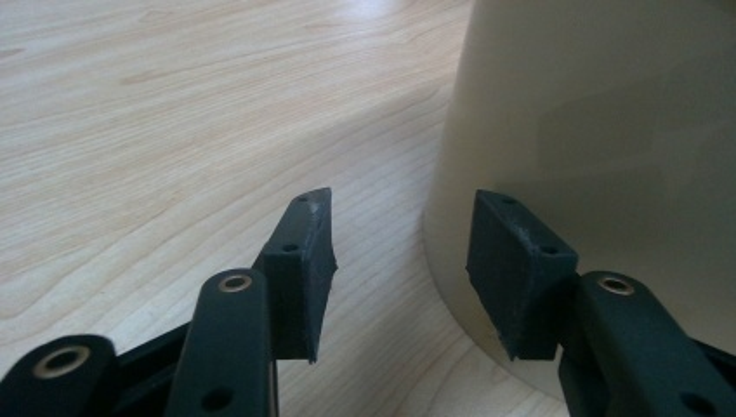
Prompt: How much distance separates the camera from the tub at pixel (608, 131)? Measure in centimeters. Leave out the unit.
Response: 7.4

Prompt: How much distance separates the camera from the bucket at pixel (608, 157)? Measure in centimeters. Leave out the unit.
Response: 7.6

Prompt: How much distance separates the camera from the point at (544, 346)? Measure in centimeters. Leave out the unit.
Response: 7.7

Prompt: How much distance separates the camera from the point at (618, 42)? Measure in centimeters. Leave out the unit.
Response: 6.6

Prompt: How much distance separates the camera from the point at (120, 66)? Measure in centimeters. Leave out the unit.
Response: 21.1

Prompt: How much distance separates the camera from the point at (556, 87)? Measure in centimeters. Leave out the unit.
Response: 7.8

